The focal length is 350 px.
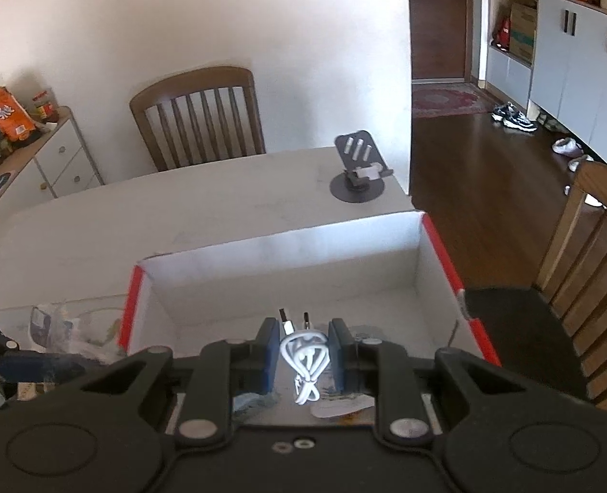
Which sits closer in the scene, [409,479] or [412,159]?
[409,479]

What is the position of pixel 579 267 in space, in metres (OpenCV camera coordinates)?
(0.572, 0.046, 0.580)

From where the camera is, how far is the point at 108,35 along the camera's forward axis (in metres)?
0.937

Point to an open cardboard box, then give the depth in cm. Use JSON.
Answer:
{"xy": [278, 255], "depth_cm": 33.2}

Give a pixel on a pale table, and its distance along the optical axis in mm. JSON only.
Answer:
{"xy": [198, 221], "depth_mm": 525}

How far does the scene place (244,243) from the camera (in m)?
0.318

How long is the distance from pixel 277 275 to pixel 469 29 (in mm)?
3033

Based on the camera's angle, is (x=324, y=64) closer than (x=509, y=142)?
Yes

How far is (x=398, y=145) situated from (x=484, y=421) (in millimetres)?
1427

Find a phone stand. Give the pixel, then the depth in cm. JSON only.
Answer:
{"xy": [358, 170], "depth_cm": 47.5}

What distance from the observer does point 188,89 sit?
1.089 m

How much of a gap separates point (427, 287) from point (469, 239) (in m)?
1.260

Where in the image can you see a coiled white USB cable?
(306, 354)

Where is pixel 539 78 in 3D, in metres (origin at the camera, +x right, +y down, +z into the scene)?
(1.552, -1.099, 1.786)

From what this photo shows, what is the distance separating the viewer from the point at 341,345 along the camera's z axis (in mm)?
104

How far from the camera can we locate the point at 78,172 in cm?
115.8

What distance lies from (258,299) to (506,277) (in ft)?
4.072

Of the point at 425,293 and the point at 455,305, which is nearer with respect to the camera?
the point at 455,305

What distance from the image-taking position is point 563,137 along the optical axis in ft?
6.074

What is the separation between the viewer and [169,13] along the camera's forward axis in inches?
36.63

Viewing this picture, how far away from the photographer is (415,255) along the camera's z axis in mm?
352
